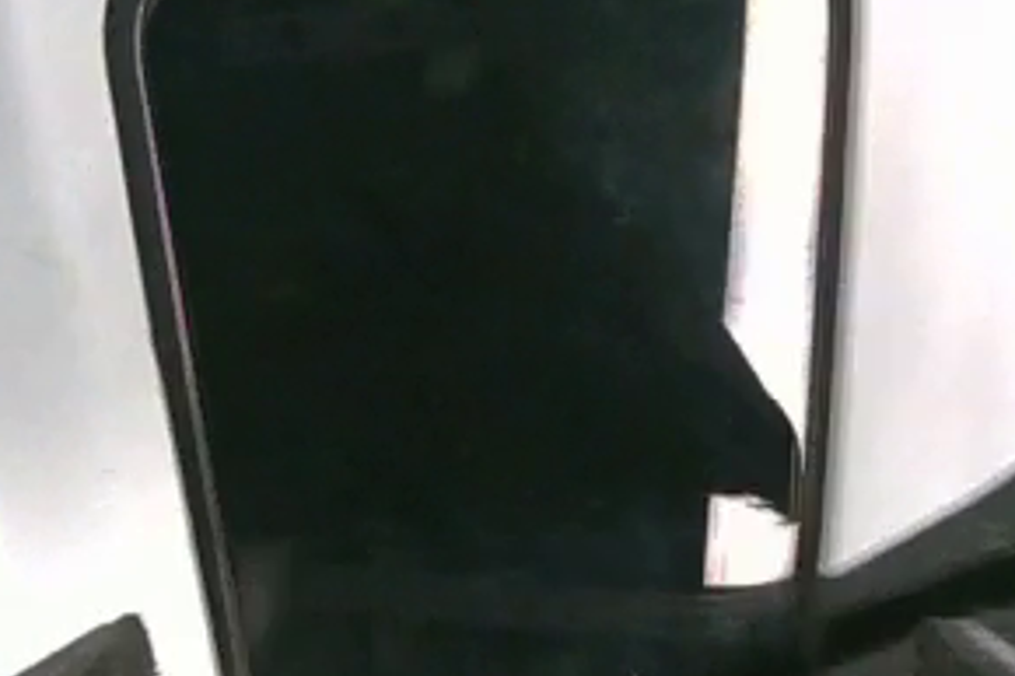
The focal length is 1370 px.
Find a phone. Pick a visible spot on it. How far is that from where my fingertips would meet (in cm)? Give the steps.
Where the fingertips would meet: pixel (530, 657), depth ≈ 14.9 cm
Phone: pixel (484, 159), depth ≈ 14.2 cm
Ahead = object depth - fingertip depth = 14.2 - 14.9 = -0.7 cm
Right of the fingertips ≈ -0.5 cm
Down from the fingertips ≈ -5.3 cm
Straight-line distance = √(ahead² + right² + down²) = √((-0.7)² + (-0.5)² + (-5.3)²) = 5.4 cm
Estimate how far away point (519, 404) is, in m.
0.16
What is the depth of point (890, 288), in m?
0.39
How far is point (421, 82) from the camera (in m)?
0.14
